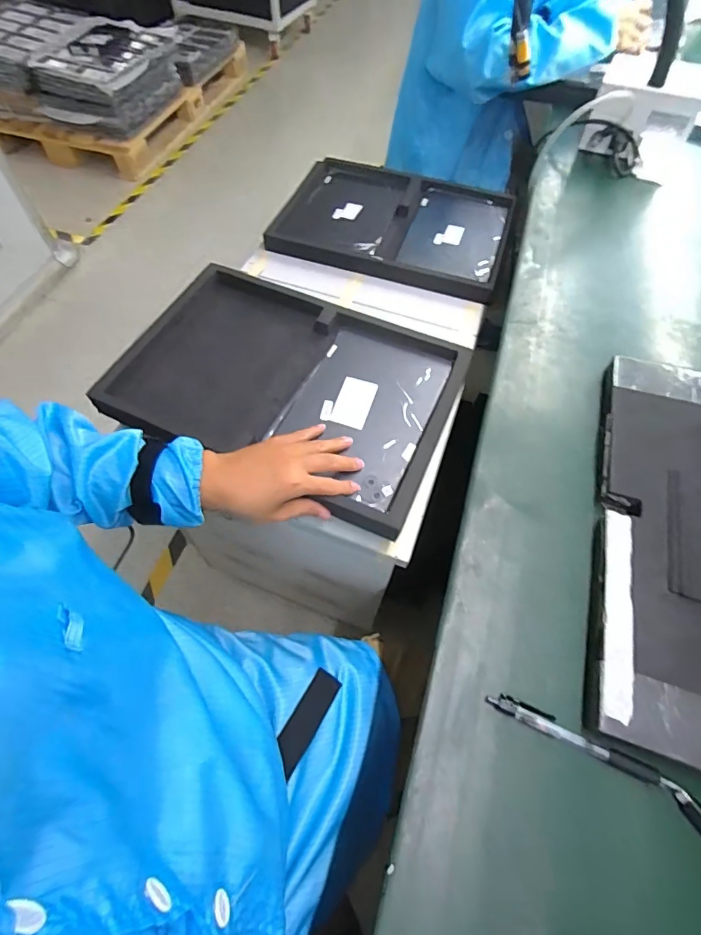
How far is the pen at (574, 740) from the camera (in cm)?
35.3
